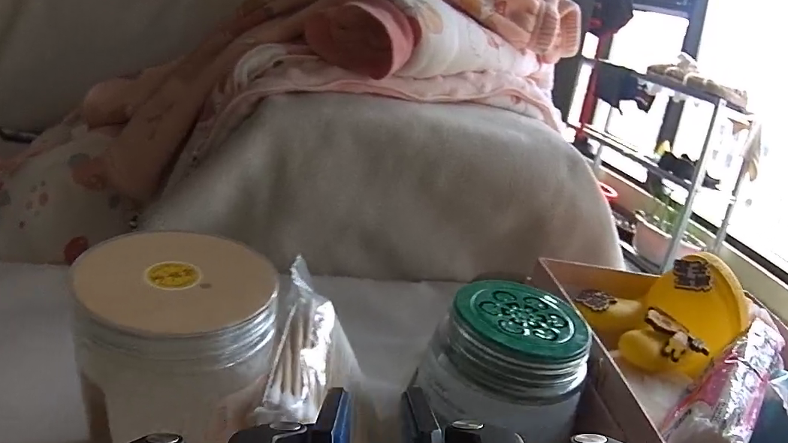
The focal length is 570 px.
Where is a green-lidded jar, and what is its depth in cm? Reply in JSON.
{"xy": [505, 360], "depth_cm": 22.0}
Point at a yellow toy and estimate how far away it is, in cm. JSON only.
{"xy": [698, 308], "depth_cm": 30.0}
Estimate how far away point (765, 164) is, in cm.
193.4
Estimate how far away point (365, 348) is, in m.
0.338
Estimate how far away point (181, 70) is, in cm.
46.4
